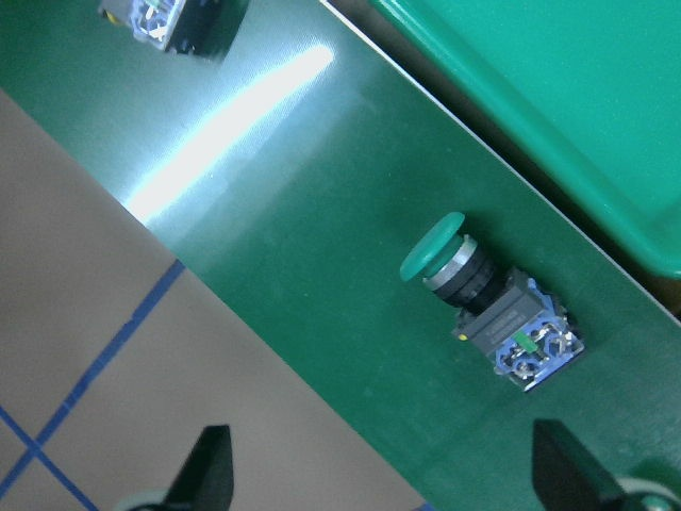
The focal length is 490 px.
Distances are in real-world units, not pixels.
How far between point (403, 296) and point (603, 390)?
99 millimetres

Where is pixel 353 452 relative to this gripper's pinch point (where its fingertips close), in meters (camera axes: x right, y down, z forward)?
(-0.004, 0.080, 0.184)

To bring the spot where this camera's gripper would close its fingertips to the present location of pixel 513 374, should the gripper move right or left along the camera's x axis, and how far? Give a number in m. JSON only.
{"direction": "right", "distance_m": 0.063}

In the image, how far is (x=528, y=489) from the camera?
24.2 centimetres

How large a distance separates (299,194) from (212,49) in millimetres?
82

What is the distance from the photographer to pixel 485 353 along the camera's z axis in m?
0.22

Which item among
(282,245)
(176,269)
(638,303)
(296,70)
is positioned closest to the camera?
(638,303)

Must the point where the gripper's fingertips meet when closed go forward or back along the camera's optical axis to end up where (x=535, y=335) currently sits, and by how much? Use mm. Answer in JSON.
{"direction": "forward", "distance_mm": 51}

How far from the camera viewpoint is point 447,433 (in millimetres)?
247

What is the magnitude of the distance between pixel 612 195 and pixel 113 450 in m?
0.41

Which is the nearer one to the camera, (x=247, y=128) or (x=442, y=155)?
(x=442, y=155)

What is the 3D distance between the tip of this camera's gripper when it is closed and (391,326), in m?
0.09

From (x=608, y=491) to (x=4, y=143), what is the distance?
0.42 metres

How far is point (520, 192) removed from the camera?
0.706 ft

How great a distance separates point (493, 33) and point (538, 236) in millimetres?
121

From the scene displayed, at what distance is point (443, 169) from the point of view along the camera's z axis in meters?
0.22

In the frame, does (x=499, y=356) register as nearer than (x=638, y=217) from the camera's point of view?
Yes

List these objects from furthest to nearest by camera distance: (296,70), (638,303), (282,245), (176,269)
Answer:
(176,269) → (282,245) → (296,70) → (638,303)

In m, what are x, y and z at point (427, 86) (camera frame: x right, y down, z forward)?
(0.048, -0.096, 0.282)

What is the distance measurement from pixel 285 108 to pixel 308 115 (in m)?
0.01

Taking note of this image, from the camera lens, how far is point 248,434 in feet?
1.20

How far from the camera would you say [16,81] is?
0.27 meters

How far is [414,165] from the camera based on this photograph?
226 millimetres

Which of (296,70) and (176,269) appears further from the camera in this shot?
(176,269)

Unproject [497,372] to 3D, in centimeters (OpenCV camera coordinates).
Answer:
(6.9, 5.2, 22.2)

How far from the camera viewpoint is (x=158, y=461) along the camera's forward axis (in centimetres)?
39.3

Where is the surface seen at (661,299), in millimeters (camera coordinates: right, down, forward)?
(179, 25, 277)
